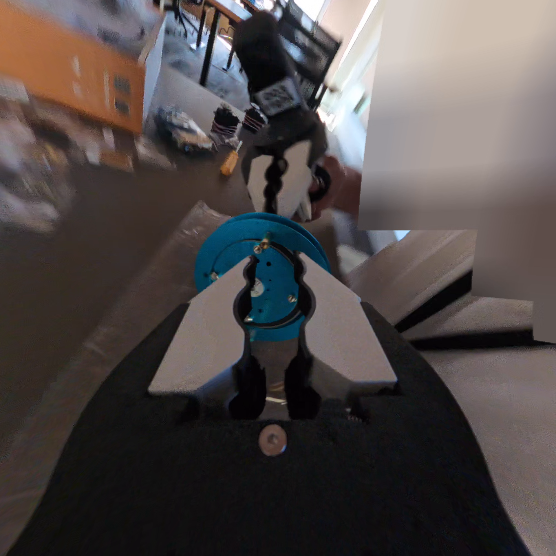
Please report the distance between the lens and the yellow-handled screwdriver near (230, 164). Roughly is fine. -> The depth is 15 inches.
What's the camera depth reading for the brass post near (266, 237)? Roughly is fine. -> About 7 inches from the camera.
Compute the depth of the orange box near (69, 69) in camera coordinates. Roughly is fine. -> About 10 inches.
